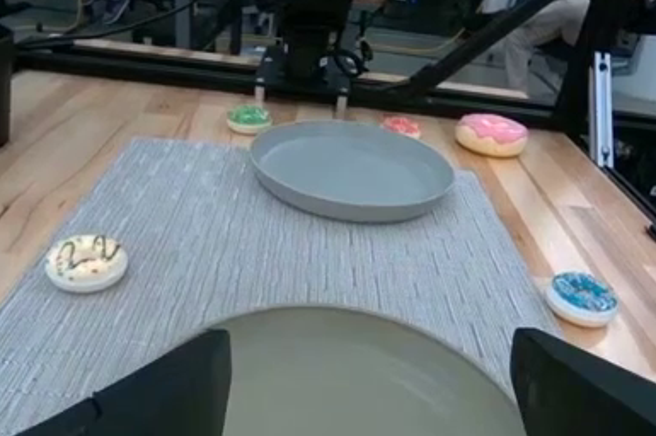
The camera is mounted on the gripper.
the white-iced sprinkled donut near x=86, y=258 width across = 49mm
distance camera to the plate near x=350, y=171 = 553mm
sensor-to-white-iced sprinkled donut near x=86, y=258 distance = 353mm
